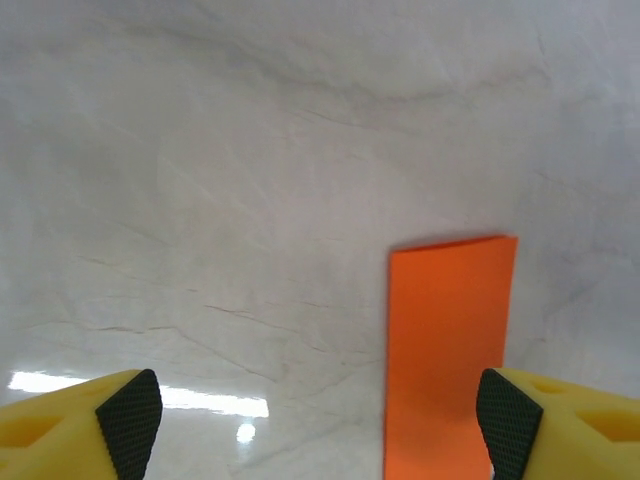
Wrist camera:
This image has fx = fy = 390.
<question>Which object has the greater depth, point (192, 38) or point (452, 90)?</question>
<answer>point (452, 90)</answer>
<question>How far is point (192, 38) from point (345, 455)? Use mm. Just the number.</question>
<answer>225</answer>
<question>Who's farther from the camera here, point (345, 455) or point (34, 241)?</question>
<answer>point (345, 455)</answer>
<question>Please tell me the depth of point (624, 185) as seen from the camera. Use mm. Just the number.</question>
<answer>300</answer>
